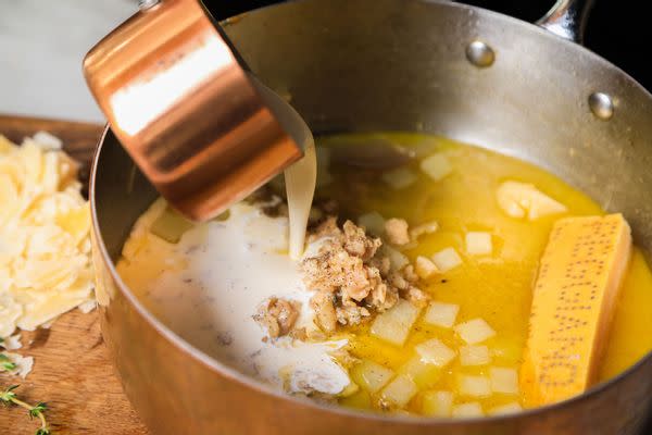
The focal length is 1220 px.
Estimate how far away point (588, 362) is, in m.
0.47
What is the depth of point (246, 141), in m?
0.41
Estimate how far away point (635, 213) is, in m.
0.55
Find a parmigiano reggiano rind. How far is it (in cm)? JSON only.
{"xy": [574, 306], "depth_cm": 49.6}
